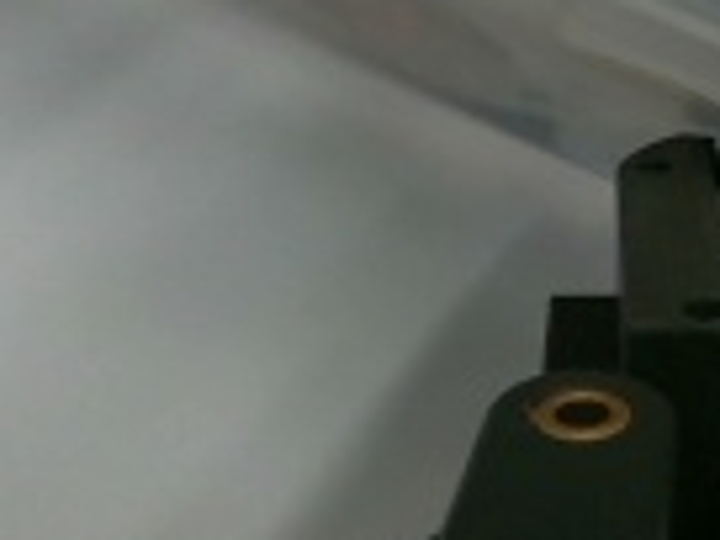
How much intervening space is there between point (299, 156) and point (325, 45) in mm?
15

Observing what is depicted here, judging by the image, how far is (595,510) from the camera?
6.4 cm

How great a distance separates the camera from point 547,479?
0.066m

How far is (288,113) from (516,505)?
66 mm

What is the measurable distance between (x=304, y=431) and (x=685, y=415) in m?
0.052

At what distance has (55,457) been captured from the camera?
0.393 ft

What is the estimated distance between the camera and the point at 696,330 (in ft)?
0.242

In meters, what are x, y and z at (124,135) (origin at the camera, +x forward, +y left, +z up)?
(0.135, 0.025, 0.015)

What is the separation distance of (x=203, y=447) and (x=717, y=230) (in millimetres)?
57

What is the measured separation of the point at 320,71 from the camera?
126 mm

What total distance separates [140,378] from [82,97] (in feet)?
0.113

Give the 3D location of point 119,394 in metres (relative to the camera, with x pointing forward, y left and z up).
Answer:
(0.122, 0.023, -0.012)

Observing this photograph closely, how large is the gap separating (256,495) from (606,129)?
0.049 meters

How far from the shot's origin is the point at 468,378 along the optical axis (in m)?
0.104

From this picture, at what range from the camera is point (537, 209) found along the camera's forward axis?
0.119 metres

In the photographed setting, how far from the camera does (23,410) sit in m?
0.122

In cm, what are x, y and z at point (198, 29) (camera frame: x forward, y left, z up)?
(13.7, 1.8, 2.8)

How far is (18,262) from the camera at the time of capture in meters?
0.129
